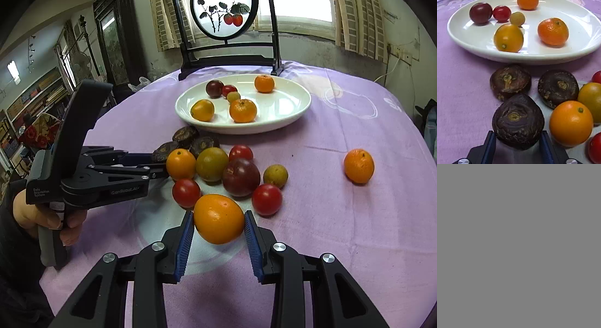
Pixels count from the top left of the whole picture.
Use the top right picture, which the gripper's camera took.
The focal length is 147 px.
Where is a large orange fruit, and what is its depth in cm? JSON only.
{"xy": [570, 123], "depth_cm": 9.9}
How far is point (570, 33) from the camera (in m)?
0.212
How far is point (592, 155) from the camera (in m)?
0.103
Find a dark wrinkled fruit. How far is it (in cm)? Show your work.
Pixel: (518, 125)
Endpoints: (500, 105), (537, 141)
Size in pixels = √((537 - 500)² + (141 - 105)²) = 52 px
True size ≈ 4.3 cm
Depth = focal length × true size / size in pixels = 147 × 4.3 / 52 = 12.2 cm
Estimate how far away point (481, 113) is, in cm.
14.0
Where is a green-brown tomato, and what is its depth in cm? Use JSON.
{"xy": [595, 102], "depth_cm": 11.4}
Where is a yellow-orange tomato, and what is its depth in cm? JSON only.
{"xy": [509, 38], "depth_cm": 14.8}
